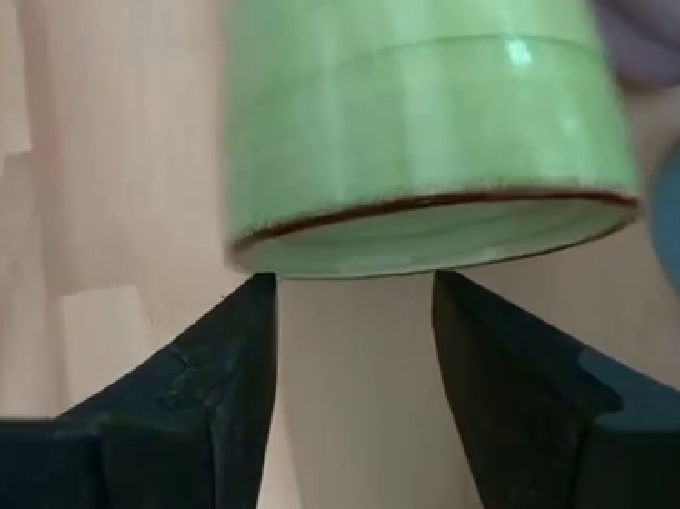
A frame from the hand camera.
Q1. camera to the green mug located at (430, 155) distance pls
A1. Approximately 97 mm.

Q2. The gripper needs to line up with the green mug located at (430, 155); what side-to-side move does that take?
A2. Right: 10 mm.

